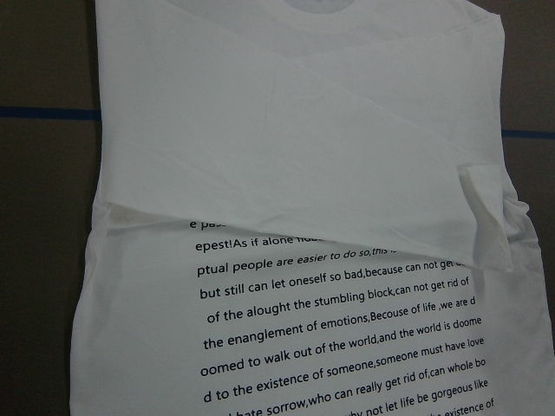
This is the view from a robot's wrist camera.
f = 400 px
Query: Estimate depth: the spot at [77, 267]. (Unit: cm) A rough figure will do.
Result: 35 cm
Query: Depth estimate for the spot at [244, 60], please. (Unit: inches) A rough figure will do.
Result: 17 in
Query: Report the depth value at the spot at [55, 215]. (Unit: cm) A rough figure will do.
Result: 35 cm
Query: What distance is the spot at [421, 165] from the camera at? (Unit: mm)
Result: 468 mm
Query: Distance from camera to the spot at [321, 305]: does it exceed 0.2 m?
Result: yes
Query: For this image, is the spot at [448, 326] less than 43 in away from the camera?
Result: yes
